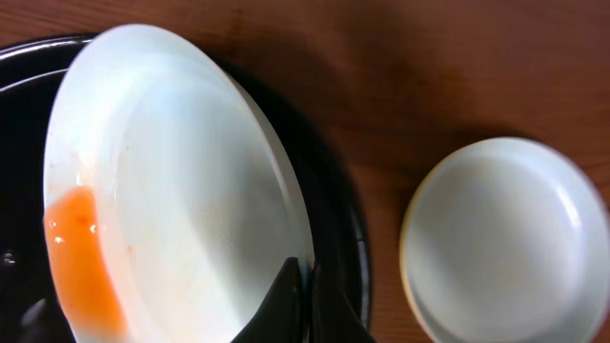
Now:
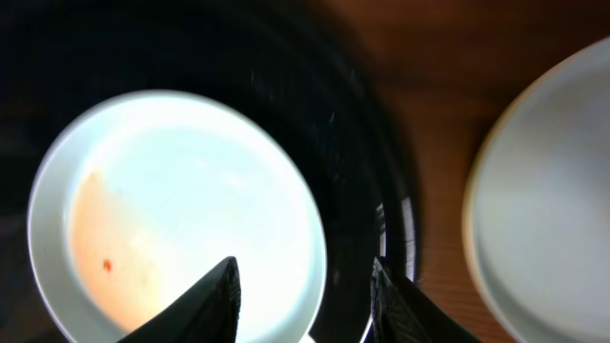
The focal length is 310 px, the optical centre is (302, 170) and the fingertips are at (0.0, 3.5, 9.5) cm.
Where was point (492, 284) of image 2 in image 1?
[422, 310]
